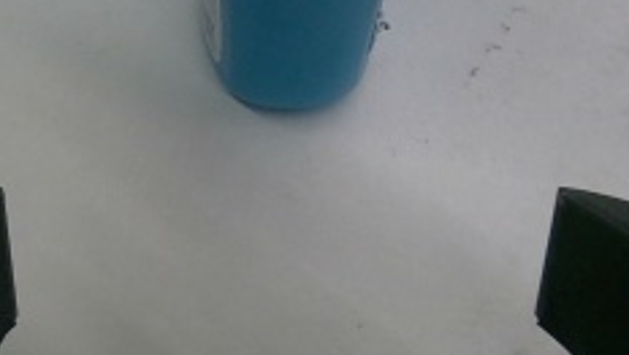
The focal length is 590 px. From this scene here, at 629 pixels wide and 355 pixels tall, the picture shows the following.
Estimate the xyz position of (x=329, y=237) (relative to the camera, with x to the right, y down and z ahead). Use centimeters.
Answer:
(0.3, 1.6, 15.9)

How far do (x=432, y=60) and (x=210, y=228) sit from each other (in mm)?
86

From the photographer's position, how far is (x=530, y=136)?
178 mm

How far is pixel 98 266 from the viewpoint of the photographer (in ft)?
0.486

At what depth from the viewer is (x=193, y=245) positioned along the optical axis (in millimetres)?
154

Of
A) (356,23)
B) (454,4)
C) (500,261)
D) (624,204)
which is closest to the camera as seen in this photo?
(624,204)

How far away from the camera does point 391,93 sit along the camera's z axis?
7.11 inches

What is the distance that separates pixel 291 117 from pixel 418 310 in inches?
2.51

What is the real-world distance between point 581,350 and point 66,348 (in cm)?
11.1

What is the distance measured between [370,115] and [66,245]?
0.307ft

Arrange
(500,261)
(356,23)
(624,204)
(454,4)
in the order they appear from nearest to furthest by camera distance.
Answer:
(624,204)
(356,23)
(500,261)
(454,4)

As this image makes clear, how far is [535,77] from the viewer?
0.617ft

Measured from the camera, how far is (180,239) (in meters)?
0.154

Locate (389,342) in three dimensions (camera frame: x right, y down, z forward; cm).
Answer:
(1.8, 4.0, 14.9)

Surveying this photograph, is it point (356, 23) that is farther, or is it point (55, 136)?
point (55, 136)

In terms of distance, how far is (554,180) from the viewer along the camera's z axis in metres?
0.173

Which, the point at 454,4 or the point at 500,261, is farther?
the point at 454,4

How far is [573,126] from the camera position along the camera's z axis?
0.596ft

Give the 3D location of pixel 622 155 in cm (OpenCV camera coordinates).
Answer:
(8.4, -0.6, 17.9)

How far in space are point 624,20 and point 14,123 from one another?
191 millimetres

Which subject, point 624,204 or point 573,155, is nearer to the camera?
point 624,204

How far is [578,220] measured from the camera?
95mm
